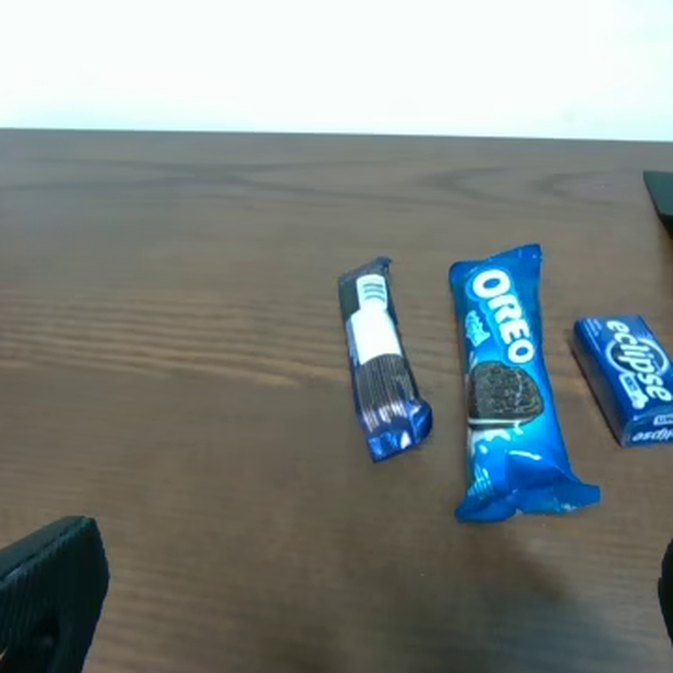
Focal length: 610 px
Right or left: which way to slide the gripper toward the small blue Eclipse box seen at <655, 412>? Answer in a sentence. Relative to the gripper, the small blue Eclipse box seen at <655, 412> is on the right.
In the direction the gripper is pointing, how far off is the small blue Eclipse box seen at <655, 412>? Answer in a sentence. The forward offset of the small blue Eclipse box seen at <655, 412> from the gripper's fingertips along the tool axis is 6.7 inches.
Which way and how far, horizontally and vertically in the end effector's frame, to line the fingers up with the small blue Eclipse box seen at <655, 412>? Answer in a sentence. In the tool frame, pointing the fingers straight at the small blue Eclipse box seen at <655, 412> calls for a shift of 5.1 inches right and 3.3 inches down.
